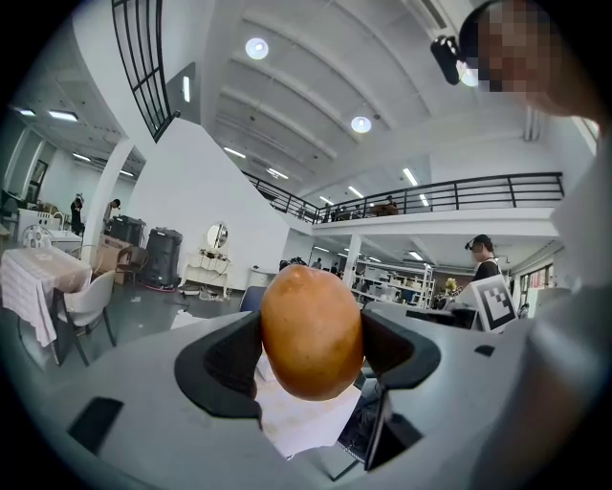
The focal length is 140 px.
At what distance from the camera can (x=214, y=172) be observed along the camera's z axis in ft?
8.434

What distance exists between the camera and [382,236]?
3.759 meters

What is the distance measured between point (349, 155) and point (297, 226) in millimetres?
3423

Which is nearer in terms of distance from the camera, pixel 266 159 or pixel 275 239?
pixel 275 239

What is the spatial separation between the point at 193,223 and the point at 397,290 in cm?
478.8

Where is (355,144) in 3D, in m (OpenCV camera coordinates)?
(1.766, -3.715, 4.709)

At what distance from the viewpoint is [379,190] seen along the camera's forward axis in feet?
19.484

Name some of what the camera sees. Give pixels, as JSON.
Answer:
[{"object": "food", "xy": [312, 330]}]

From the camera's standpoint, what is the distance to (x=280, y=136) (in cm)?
475.9

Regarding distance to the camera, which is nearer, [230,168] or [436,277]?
[230,168]

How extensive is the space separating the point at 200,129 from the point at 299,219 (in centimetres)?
408.0

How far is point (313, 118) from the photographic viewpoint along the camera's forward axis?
12.935 ft

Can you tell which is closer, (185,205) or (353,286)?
(185,205)

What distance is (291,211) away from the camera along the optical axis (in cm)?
546.7

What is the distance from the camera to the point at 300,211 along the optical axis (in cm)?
554.8

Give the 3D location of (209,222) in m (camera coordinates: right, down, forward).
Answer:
(-2.021, -0.422, 2.612)

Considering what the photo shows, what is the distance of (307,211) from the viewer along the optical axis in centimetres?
572.0

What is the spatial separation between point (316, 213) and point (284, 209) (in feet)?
4.529
